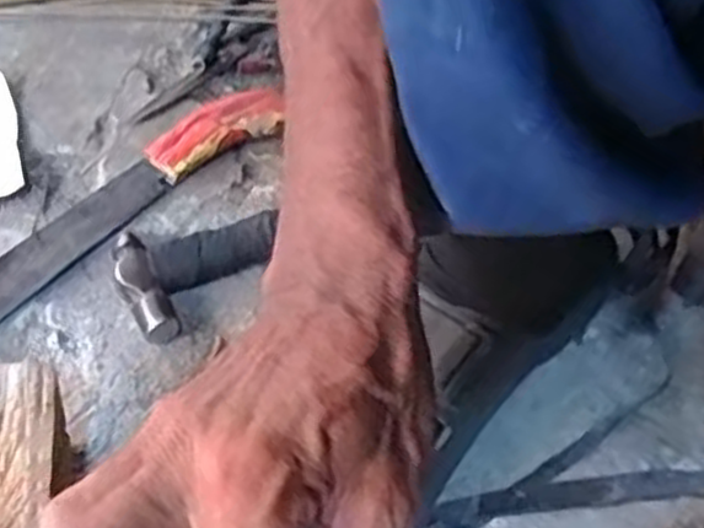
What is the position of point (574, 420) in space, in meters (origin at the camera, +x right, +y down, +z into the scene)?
(0.115, 0.085, 0.536)

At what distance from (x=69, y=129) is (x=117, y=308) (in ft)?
0.515

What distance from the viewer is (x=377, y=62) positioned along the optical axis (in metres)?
0.346

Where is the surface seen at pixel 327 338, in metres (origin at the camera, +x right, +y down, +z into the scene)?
(-0.009, 0.023, 0.294)

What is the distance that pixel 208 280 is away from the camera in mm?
575

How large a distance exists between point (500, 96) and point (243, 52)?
0.456m

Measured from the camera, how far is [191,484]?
0.269m

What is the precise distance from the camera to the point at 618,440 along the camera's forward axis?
530mm

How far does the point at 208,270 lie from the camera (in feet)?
1.879

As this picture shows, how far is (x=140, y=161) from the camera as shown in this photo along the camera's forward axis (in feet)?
2.028

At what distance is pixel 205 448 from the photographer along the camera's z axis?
0.265 metres

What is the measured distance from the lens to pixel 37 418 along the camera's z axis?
1.380ft

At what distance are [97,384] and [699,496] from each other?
32.3cm

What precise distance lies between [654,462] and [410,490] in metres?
0.271

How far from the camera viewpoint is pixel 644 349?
1.872ft

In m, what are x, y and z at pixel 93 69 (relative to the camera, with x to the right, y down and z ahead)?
(-0.198, -0.150, 0.685)

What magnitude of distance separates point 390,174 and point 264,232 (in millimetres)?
263
